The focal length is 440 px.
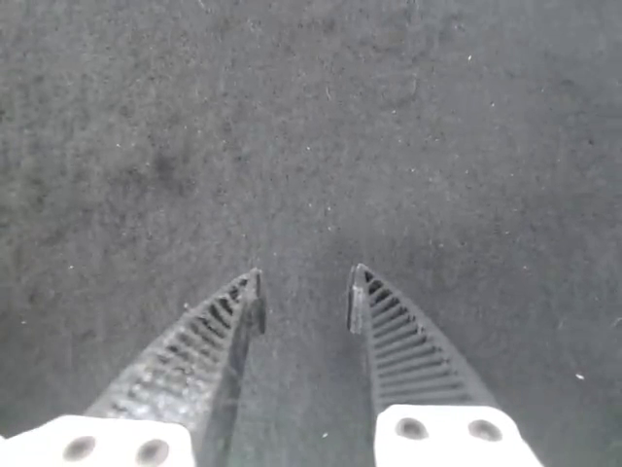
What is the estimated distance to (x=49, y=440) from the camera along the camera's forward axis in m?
0.074

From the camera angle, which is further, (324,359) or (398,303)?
(324,359)

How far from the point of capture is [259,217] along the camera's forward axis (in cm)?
16.3

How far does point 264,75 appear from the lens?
17.4 cm

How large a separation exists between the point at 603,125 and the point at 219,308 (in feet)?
0.491

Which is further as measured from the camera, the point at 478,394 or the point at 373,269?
the point at 373,269

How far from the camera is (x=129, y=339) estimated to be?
0.158 m

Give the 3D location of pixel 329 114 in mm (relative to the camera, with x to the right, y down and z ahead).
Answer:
(9, -43, 169)

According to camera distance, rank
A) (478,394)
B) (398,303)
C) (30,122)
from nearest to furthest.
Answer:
(478,394) < (398,303) < (30,122)

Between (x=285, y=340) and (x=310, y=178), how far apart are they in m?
0.059

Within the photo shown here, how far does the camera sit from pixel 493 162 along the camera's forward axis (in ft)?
0.525

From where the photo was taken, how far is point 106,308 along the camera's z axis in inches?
6.33

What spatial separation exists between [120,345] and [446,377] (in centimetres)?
11.6

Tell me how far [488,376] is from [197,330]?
0.098 m

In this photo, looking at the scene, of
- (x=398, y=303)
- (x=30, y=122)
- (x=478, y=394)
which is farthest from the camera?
(x=30, y=122)

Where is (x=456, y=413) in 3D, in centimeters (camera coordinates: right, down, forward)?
(2.8, 3.4, 8.1)

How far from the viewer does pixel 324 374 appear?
15.0cm

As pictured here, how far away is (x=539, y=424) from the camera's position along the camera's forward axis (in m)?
0.141

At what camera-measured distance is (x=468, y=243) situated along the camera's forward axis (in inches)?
6.10

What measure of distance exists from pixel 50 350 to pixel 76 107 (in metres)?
0.094

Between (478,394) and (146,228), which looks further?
(146,228)

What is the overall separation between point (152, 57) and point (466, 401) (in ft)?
0.547

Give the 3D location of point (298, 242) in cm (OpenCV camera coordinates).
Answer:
(-0.2, 0.6, 16.0)
